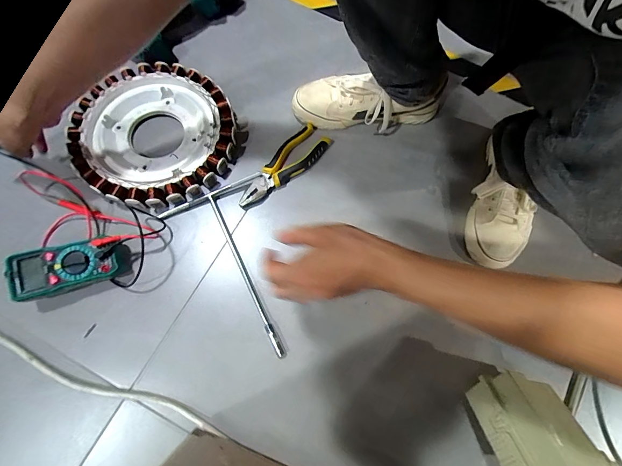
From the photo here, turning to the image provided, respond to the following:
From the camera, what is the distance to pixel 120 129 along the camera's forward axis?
0.464 metres

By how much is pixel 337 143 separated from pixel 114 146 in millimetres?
353

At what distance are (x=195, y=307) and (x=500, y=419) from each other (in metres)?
0.412

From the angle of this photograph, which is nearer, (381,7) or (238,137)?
(381,7)

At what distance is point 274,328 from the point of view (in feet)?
1.459

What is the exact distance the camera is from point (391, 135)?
0.552 m

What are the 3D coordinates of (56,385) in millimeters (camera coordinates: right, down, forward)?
(-326, 195, 390)

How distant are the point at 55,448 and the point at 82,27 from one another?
0.478 m

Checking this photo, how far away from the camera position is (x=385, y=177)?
0.534m

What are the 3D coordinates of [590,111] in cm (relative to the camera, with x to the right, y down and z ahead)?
(18.6, -8.1, 20.2)

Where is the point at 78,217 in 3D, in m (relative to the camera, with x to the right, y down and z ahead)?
(-0.340, -0.022, 0.445)

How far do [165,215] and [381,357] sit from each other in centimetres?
39.0

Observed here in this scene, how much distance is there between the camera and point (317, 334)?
17.71 inches

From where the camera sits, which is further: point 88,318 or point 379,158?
point 379,158

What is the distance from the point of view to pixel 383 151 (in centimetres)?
54.5

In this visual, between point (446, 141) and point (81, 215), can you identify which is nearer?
point (81, 215)

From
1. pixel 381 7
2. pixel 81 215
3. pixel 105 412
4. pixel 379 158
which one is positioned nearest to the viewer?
pixel 381 7

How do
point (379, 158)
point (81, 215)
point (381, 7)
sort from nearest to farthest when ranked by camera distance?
point (381, 7)
point (81, 215)
point (379, 158)

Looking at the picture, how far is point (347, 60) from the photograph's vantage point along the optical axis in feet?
1.943

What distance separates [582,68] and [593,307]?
0.662 ft

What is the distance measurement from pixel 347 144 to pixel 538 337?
0.423m

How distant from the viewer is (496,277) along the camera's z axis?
21.4cm

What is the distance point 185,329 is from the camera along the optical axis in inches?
17.11
